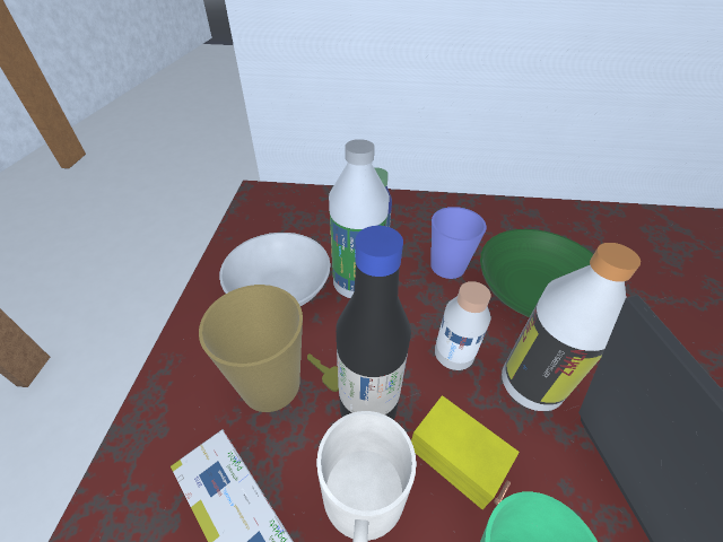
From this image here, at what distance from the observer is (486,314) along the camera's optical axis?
385 mm

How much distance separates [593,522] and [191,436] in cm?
37.7

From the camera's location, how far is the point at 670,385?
0.23m

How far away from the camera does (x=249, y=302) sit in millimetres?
379

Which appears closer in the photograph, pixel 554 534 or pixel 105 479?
pixel 554 534

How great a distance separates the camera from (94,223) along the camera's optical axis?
2092mm

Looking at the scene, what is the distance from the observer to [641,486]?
12.27 inches

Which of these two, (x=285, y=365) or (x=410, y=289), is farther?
(x=410, y=289)

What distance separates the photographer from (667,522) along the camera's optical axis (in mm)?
289

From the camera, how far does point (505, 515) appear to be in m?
0.29

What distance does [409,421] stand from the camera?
395 mm

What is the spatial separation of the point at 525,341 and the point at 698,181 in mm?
679

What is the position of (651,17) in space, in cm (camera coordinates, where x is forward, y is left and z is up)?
(57.6, -43.3, 37.9)

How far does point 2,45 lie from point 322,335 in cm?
267.0

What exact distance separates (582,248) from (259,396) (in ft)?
1.50

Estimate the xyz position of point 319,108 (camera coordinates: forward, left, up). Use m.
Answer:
(0.714, 0.078, 0.300)

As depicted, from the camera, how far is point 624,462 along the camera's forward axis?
32.9 cm

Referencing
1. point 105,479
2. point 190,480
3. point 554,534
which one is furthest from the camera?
point 105,479

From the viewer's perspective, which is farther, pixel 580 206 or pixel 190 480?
pixel 580 206

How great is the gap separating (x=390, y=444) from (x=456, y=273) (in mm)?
265

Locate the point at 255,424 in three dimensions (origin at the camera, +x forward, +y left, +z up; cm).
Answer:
(39.1, 10.7, -15.5)

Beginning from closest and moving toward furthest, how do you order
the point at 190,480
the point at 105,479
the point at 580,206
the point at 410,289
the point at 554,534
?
the point at 554,534, the point at 190,480, the point at 105,479, the point at 410,289, the point at 580,206

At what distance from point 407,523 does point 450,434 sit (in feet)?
0.27
